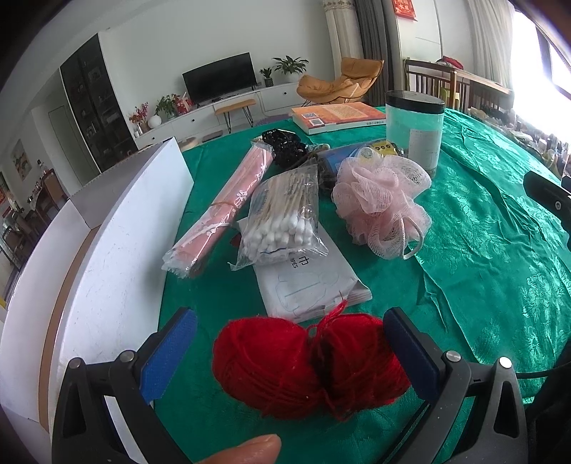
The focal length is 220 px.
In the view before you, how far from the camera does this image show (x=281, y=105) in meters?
2.308

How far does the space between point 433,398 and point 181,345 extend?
107 mm

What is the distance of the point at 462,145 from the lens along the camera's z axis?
12.72 inches

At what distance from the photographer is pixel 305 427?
108mm

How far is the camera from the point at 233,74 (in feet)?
6.637

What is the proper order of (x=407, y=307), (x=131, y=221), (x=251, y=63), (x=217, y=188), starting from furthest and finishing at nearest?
(x=251, y=63) > (x=217, y=188) > (x=131, y=221) > (x=407, y=307)

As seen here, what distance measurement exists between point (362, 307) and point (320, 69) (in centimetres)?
306.7

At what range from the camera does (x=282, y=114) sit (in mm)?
2364

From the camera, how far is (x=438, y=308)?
0.472 ft

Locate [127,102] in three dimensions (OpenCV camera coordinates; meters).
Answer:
(-2.102, -1.875, 1.824)

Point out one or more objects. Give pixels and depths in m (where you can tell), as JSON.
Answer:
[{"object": "green tablecloth", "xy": [500, 271]}, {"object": "white box", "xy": [118, 256], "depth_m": 0.145}, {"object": "red yarn", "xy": [311, 364], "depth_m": 0.096}, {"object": "wipes packet", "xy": [307, 282], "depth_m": 0.164}]

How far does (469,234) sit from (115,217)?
1.162 feet

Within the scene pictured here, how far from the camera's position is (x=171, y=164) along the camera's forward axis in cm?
28.0

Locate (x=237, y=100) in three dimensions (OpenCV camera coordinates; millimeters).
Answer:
(-608, -1733, 2158)

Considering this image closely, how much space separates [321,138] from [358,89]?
1.646 m

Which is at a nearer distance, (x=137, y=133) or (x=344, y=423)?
(x=344, y=423)

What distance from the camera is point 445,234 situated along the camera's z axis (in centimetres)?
19.1

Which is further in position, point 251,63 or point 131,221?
point 251,63
